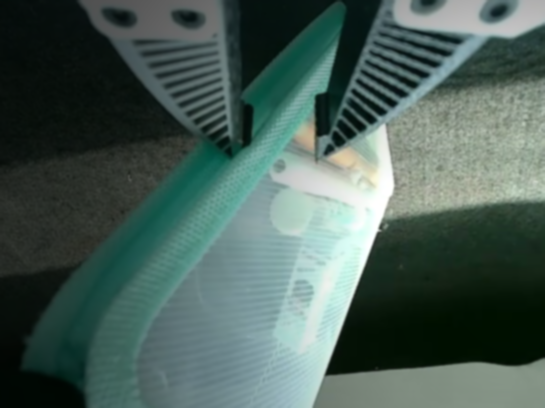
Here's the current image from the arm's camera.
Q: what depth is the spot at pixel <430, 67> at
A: 0.087 meters
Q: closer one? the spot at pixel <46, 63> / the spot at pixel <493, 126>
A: the spot at pixel <46, 63>
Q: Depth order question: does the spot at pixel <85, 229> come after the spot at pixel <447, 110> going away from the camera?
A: yes
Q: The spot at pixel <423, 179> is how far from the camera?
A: 0.317 meters
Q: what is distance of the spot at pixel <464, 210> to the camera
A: 0.340 meters
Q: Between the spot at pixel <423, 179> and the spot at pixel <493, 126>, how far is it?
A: 0.059 meters
